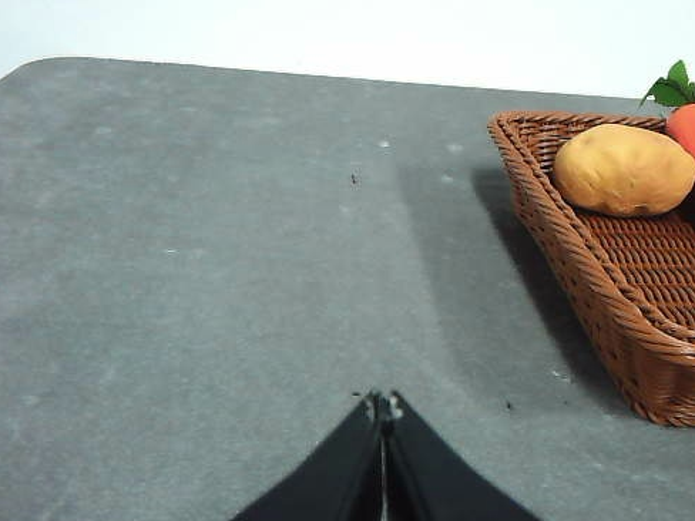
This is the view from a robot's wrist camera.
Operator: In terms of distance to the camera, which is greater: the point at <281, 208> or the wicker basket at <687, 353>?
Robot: The point at <281, 208>.
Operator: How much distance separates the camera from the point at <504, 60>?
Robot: 0.732 meters.
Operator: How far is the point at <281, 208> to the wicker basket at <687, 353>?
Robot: 0.279 meters.
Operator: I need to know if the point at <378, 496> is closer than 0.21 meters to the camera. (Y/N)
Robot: Y.
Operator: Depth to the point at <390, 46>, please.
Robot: 0.720 meters.
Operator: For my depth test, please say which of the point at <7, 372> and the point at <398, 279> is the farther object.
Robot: The point at <398, 279>.
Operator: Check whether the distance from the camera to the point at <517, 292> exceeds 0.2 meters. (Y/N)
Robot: Y.
